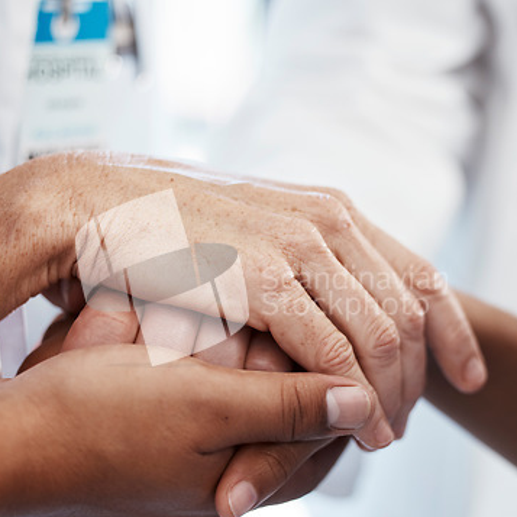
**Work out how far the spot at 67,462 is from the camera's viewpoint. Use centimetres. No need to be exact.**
34

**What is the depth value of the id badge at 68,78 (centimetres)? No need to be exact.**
54

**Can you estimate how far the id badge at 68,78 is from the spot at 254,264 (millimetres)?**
207

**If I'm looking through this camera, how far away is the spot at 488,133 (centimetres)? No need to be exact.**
66

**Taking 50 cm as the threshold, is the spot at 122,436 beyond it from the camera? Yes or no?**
No.

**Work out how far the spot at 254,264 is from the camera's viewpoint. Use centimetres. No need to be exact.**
39

